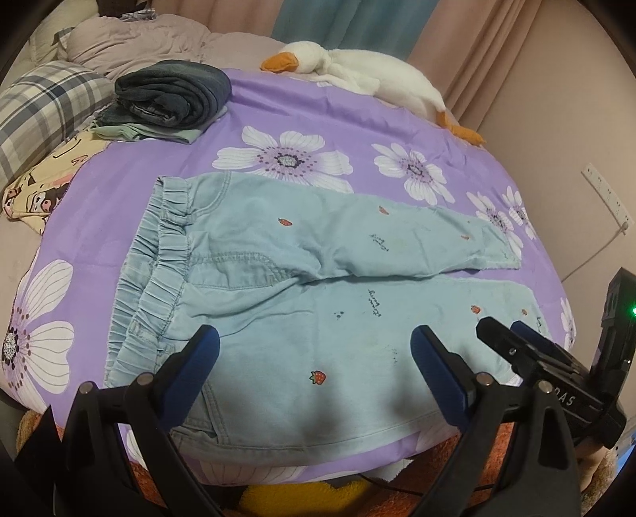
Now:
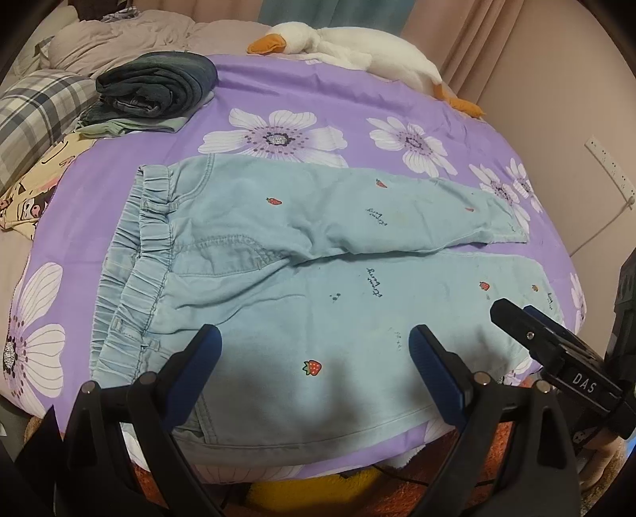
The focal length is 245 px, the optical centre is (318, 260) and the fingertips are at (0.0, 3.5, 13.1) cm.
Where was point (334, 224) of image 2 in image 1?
[342, 248]
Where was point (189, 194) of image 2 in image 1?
[205, 208]
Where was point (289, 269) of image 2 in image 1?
[298, 286]
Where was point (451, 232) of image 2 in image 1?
[446, 258]
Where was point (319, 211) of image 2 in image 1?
[327, 234]
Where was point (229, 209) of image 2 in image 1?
[245, 227]
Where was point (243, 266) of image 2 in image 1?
[257, 281]
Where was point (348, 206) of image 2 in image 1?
[353, 230]
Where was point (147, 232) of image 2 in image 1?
[165, 242]
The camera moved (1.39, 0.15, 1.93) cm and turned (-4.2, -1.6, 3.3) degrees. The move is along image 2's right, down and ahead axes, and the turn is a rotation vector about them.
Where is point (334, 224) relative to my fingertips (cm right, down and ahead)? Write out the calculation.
Same point in image 1: (342, 248)
Lens distortion: too large to triangulate
Depth by eye: about 22.1 cm
Right of the camera = (x - centre x) * depth / focal length = (334 - 318) * 22.1 / 245 = 1.4 cm
Down from the camera = (y - centre y) * depth / focal length = (224 - 260) * 22.1 / 245 = -3.2 cm
Offset = (right, down, depth) - fingertips = (1.4, -3.2, 22.1) - (0.0, 3.5, 13.1) = (1.4, -6.7, 9.0) cm
Would the fingertips close on that exact spot? no
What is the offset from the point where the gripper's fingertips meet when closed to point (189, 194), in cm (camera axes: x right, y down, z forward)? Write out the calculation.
Same point in image 1: (205, 208)
Lens distortion: too large to triangulate
Depth by eye: about 21.4 cm
Right of the camera: about -13.0 cm
Down from the camera: about -6.6 cm
Offset = (right, down, depth) - fingertips = (-13.0, -6.6, 21.4) - (0.0, 3.5, 13.1) = (-13.0, -10.1, 8.3) cm
Would the fingertips close on that exact spot? no
